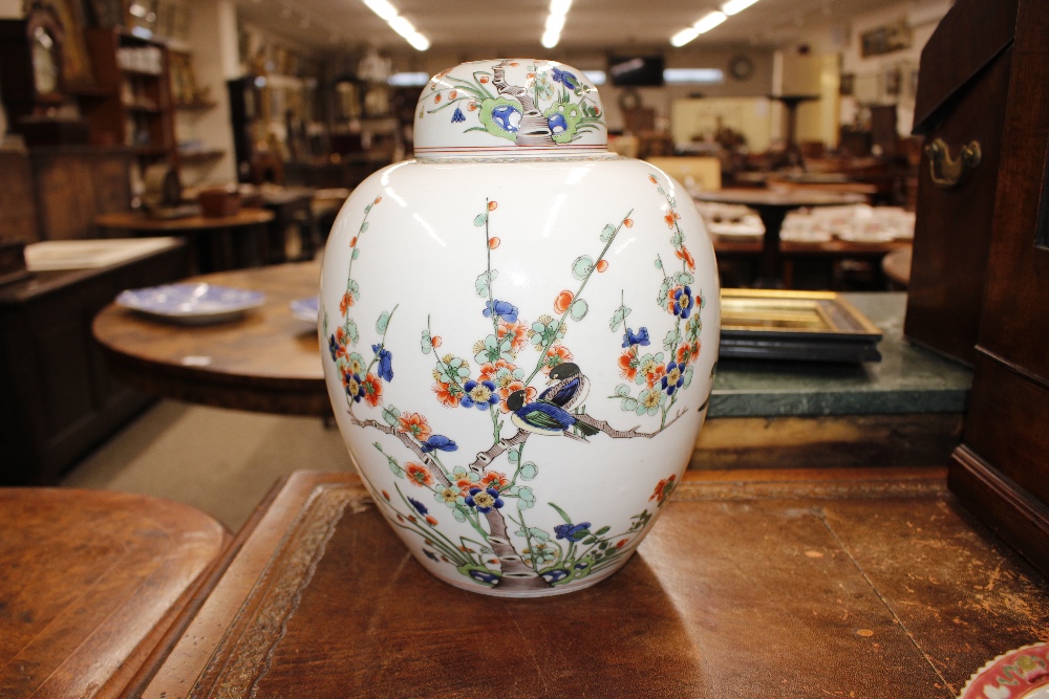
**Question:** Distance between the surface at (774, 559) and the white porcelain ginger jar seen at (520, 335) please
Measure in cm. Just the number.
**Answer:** 33.0

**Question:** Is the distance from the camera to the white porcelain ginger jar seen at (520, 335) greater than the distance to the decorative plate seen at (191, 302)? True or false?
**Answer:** False

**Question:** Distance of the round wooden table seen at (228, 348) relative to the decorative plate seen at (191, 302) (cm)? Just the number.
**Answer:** 22.9

